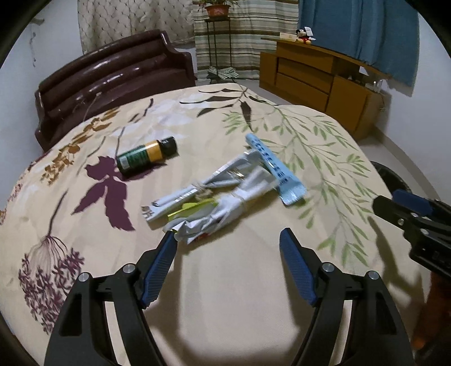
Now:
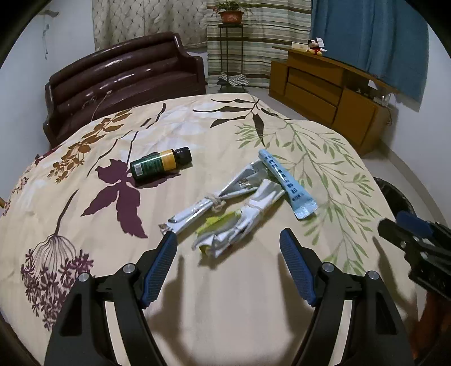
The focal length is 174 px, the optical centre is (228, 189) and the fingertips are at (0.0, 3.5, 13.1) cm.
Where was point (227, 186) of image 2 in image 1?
[215, 174]
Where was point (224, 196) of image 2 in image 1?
[210, 184]
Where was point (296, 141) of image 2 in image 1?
[285, 124]
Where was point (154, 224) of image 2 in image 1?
[141, 216]
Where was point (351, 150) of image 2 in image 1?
[343, 132]
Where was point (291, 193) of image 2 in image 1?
[278, 177]
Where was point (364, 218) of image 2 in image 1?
[361, 199]
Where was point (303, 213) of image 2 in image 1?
[291, 198]
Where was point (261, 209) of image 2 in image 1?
[243, 200]
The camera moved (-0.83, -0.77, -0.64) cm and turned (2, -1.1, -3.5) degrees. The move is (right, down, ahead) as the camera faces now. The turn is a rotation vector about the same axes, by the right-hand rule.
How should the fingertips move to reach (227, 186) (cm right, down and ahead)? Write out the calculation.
Match in image 1: (215, 174)
Lens distortion: small
Corrected for the turn = (215, 174) rotated by (-2, 1.1, 3.5) degrees = (219, 179)
Parallax in x = 219 − 227 = -8 px, too small to triangulate
Depth ≈ 16.1 cm
Right of the camera = (x − centre x) × depth ÷ focal length = (227 − 228) × 16.1 ÷ 174 = -0.1 cm
Down from the camera = (y − centre y) × depth ÷ focal length = (186 − 189) × 16.1 ÷ 174 = -0.3 cm
From the fingertips = (right, down, depth) − fingertips = (-0.1, -0.3, 16.1) − (0.0, 3.5, 13.1) = (-0.1, -3.8, 3.0) cm
Would the fingertips close on that exact spot? no
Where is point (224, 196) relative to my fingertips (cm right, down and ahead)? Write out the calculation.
Match in image 1: (210, 184)
Lens distortion: small
Corrected for the turn = (210, 184) rotated by (-2, 1.1, 3.5) degrees = (214, 189)
Parallax in x = 214 − 224 = -10 px
Pixels from centre = 214 − 228 = -14 px
Depth = (focal length × move right − pixels from centre × move ahead) ÷ parallax = (174 × (-0.83) − (-14) × (-0.64)) ÷ (-10) = (-144.42 − 8.96) ÷ (-10) = -153.38 ÷ (-10) = 15.3 cm
Right of the camera = (x − centre x) × depth ÷ focal length = (224 − 228) × 15.3 ÷ 174 = -0.4 cm
Down from the camera = (y − centre y) × depth ÷ focal length = (196 − 189) × 15.3 ÷ 174 = 0.6 cm
From the fingertips = (right, down, depth) − fingertips = (-0.4, 0.6, 15.3) − (0.0, 3.5, 13.1) = (-0.4, -2.9, 2.2) cm
Would the fingertips close on that exact spot? no
